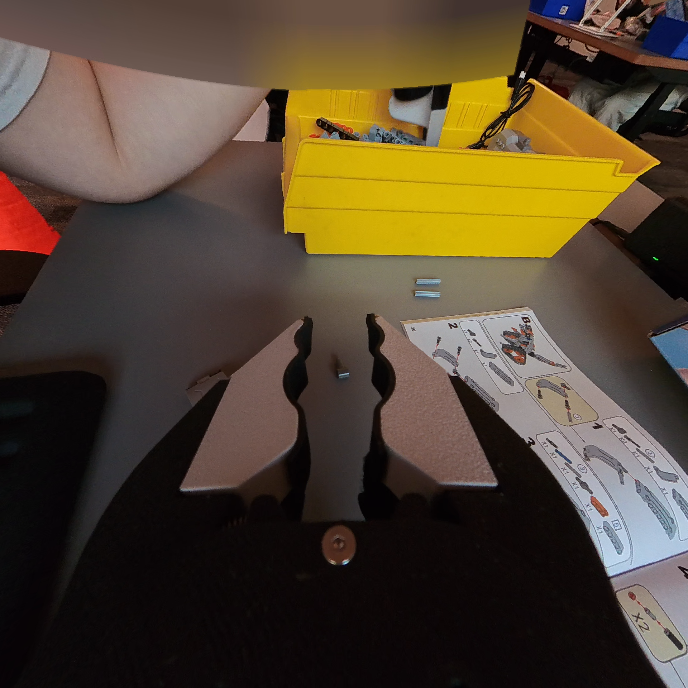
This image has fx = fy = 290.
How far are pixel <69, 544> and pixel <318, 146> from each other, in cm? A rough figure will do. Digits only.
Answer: 26
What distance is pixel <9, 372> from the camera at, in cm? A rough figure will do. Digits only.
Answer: 18
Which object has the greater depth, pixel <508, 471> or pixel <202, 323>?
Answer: pixel <202, 323>
